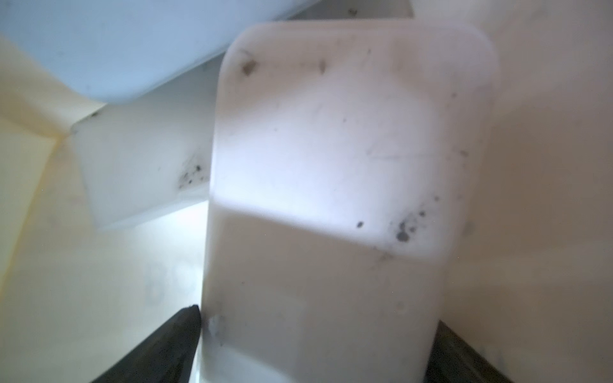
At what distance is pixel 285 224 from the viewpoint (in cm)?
7.6

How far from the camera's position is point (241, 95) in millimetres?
77

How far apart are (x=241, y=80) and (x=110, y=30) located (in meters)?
0.051

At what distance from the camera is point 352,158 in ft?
0.229

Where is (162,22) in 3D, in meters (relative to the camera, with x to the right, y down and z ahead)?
(-0.052, -0.059, 0.078)

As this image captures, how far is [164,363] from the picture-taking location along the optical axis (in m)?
0.072

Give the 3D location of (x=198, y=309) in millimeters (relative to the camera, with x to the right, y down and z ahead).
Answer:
(-46, 46, 94)

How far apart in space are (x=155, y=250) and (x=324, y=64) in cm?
15.7

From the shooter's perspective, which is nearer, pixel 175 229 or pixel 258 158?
pixel 258 158

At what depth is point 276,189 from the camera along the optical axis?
0.247 feet

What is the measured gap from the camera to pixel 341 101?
0.070m

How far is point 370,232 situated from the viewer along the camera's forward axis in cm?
7.2

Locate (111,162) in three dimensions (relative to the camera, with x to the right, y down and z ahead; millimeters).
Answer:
(-118, -20, 132)

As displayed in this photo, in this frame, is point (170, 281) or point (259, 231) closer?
point (259, 231)

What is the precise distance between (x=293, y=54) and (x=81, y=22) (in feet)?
0.241

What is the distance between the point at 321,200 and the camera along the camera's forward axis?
7.2cm

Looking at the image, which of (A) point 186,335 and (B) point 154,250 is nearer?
(A) point 186,335

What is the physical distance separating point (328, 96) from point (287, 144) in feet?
0.065

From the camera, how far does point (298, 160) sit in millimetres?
73

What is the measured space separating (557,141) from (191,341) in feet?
0.596

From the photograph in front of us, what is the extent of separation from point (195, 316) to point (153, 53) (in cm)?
10.4
